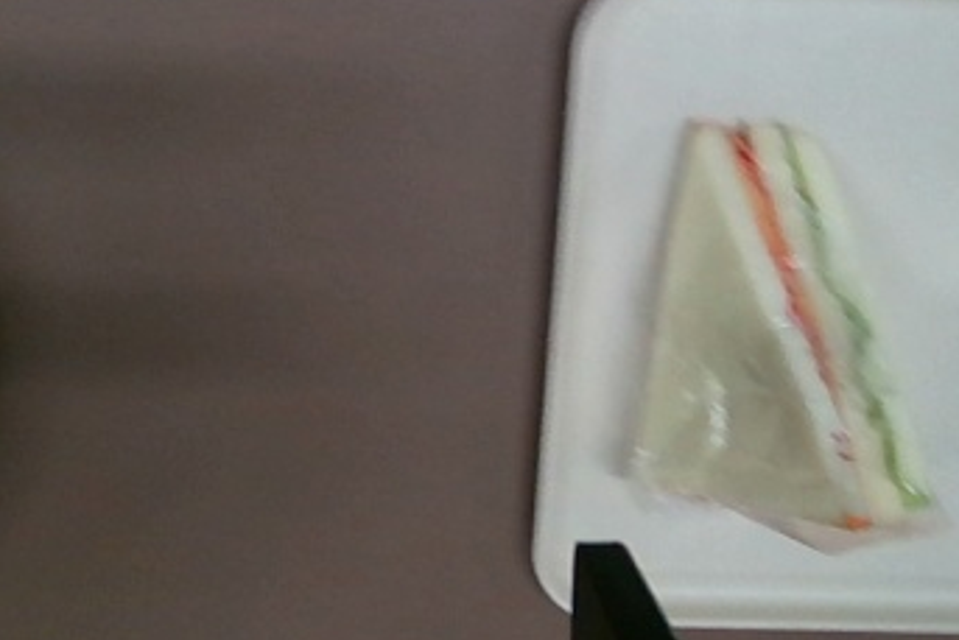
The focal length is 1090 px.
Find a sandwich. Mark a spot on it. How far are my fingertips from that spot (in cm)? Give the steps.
Where the fingertips would meet: pixel (327, 543), depth: about 16.3 cm
Sandwich: pixel (775, 336), depth: about 42.8 cm
Ahead = object depth - fingertip depth = 42.8 - 16.3 = 26.5 cm
Right of the fingertips: about 15.8 cm
Down from the fingertips: about 0.3 cm
Straight-line distance = sqrt(ahead^2 + right^2 + down^2) = sqrt(26.5^2 + 15.8^2 + 0.3^2) = 30.9 cm
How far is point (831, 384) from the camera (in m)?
0.43
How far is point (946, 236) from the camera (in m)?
0.42
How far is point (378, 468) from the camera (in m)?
0.44
